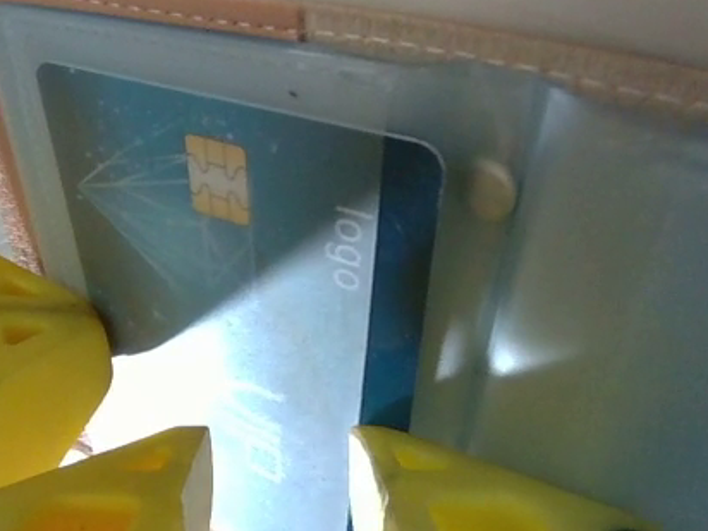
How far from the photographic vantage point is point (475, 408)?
8.3 centimetres

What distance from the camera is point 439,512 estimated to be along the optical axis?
73 millimetres

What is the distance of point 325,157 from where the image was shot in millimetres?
71

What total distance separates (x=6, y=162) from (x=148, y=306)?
0.108ft

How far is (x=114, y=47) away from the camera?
76 millimetres

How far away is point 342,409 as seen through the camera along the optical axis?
9.1cm

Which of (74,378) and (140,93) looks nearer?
(140,93)

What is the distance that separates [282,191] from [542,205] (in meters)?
0.027

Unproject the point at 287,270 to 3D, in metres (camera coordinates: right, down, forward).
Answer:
(-0.008, 0.001, 0.081)

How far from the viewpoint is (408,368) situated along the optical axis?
0.271ft

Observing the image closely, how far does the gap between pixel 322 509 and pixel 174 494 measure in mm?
40

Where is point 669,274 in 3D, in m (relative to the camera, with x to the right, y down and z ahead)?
(0.029, 0.001, 0.066)

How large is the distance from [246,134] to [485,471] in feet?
0.152

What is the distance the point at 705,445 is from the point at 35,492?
0.069 m

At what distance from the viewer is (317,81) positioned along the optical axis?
67 millimetres

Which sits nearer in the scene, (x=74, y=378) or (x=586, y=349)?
(x=586, y=349)

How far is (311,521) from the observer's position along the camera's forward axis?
4.29 inches

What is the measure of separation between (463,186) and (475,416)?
3.0 cm

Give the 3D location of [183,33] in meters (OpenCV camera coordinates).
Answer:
(-0.019, -0.026, 0.072)

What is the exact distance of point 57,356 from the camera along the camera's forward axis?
0.308 ft

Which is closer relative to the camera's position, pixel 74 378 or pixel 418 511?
pixel 418 511
